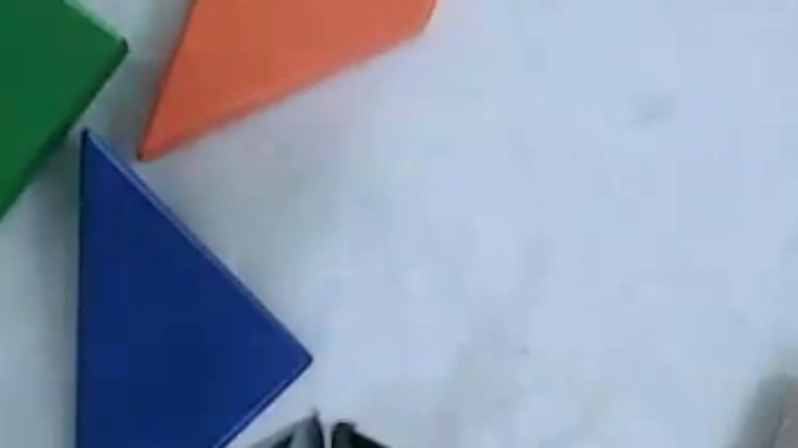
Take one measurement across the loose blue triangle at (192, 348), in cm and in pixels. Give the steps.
Real size: about 3.3 cm
Opposite edges: (75, 347), (306, 350)
Size in the image = sqrt((306 - 75)^2 + (350 - 347)^2) = 231 px
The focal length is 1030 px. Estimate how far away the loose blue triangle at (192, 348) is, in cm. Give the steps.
Depth = focal length * real size / size in the image = 1030 * 3.3 / 231 = 14.7 cm
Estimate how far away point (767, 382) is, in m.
0.18
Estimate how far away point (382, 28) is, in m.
0.16
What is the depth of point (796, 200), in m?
0.18
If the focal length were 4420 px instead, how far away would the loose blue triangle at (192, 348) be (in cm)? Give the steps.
Depth = focal length * real size / size in the image = 4420 * 3.3 / 231 = 63.1 cm
